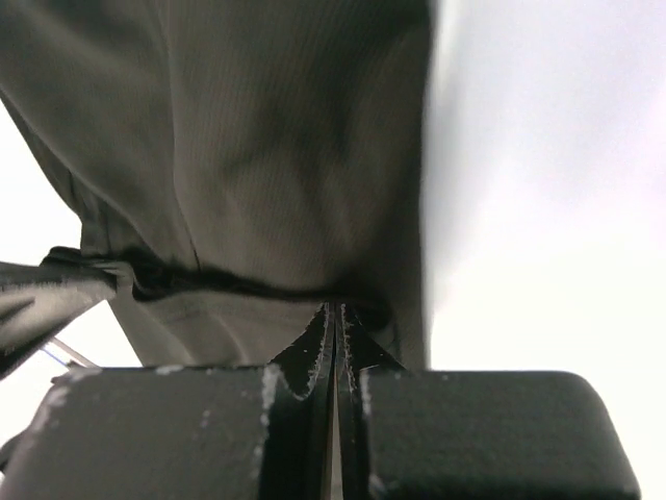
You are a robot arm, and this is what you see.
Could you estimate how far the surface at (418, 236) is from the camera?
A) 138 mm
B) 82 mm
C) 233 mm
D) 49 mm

A) 138 mm

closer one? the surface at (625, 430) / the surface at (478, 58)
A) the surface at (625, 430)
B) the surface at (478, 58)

B) the surface at (478, 58)

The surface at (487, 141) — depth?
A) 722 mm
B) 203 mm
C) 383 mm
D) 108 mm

D) 108 mm

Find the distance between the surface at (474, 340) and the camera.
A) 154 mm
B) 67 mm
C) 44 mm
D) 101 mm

A) 154 mm

